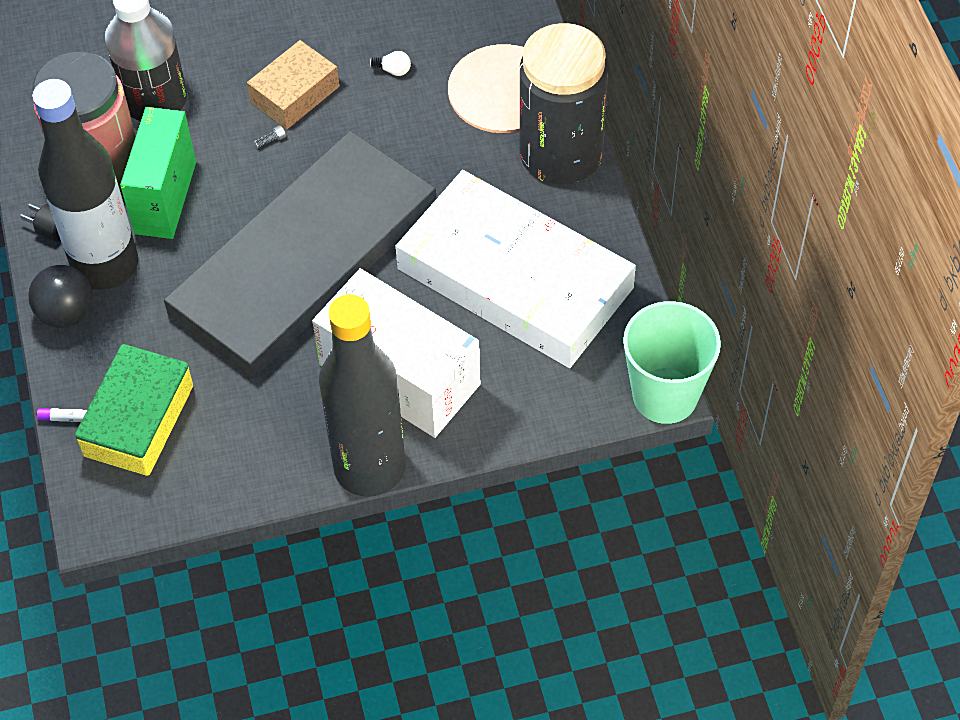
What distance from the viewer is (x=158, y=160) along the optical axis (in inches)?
66.86

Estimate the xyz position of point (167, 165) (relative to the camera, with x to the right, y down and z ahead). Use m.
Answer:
(-0.271, -0.169, 1.696)

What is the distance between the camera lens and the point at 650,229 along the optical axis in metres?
2.678

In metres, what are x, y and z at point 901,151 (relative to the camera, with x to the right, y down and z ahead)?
(0.359, -0.178, 1.666)

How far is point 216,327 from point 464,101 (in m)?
0.336

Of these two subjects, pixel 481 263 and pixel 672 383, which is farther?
pixel 481 263

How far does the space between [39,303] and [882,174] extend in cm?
74.1

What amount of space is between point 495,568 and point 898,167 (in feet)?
3.105

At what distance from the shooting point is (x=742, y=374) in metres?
2.365

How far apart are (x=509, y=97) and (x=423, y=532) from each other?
81.6 centimetres

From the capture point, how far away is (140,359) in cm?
163.5

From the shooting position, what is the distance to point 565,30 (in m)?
1.681

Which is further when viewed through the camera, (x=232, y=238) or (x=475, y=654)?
(x=475, y=654)

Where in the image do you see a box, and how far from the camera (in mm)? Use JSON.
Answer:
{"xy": [415, 351], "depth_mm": 1594}

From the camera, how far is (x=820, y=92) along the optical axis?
1.841 meters

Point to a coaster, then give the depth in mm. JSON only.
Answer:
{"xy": [488, 88], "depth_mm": 1825}

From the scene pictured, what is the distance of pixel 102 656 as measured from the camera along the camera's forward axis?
2400mm

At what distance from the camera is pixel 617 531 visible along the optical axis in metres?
2.479

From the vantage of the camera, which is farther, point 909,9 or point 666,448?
point 666,448
